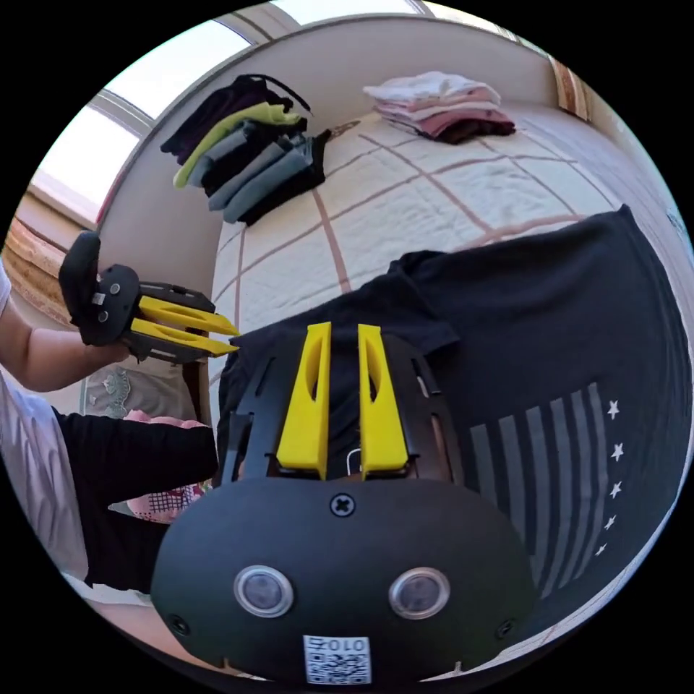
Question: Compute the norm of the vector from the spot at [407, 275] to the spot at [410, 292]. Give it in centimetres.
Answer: 2.0 centimetres

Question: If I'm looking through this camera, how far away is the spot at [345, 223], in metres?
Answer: 0.247 metres

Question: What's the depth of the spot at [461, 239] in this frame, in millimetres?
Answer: 176 millimetres

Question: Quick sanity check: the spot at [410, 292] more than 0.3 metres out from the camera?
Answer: No

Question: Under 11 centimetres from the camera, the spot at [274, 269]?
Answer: No

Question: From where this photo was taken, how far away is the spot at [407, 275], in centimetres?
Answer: 18.2 centimetres

